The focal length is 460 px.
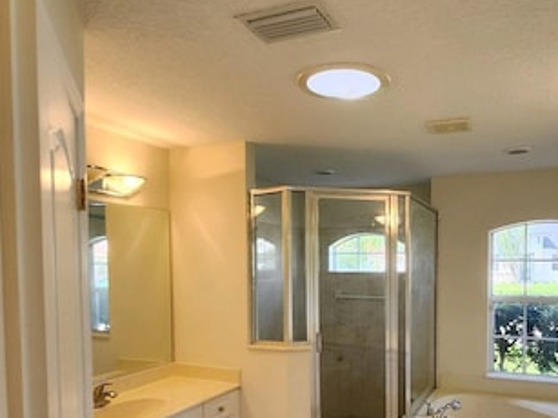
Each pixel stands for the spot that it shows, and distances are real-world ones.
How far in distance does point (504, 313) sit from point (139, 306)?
3091 mm

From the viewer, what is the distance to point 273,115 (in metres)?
2.62

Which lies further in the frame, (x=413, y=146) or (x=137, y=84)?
(x=413, y=146)

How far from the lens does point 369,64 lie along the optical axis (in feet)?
6.36

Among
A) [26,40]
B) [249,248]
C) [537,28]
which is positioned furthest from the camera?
[249,248]

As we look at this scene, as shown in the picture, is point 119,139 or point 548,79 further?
point 119,139

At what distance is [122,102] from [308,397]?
2000mm

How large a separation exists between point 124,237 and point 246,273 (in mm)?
778

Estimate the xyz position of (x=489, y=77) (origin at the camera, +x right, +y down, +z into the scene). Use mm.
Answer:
(926, -557, 1989)

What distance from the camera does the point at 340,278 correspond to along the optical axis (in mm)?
3176

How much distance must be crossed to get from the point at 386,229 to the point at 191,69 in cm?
175

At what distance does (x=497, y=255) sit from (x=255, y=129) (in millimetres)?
2544

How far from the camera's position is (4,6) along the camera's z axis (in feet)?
2.55

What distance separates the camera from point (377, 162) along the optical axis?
3.64 m

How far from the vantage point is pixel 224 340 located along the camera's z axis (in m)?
3.08

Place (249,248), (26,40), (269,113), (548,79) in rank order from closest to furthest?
(26,40)
(548,79)
(269,113)
(249,248)

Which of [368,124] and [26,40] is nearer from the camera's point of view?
[26,40]

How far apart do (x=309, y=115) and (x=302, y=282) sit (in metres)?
1.09

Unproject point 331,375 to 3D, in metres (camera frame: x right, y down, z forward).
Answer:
(0.38, 1.18, 3.08)

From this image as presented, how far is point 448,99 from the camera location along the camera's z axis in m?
2.26

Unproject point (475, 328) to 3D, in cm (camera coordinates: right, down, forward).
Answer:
(182, 110, 390)

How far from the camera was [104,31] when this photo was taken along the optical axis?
1.83m

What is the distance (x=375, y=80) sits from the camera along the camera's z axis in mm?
2061
